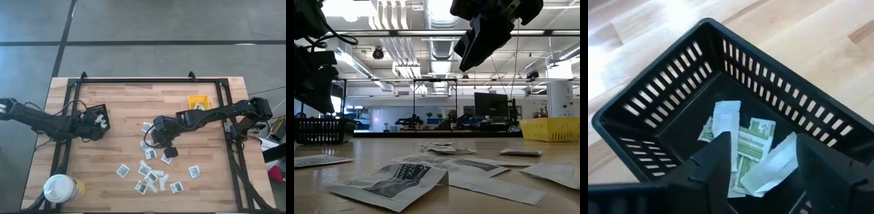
The camera depth at the surface at <719, 173> is 78 millimetres.
The distance from the camera to the surface at <605, 146> is 198 millimetres.
Seen from the camera, of the surface at <608, 67> and the surface at <709, 51> the further one is the surface at <608, 67>.
The camera depth at the surface at <745, 41> is 152 millimetres.
From the lens, the black basket seen at <667, 84> is about 170 millimetres away.
The distance from the camera to the surface at <622, 119> is 158 millimetres.
The camera is separated from the surface at <771, 88> by 160 millimetres.
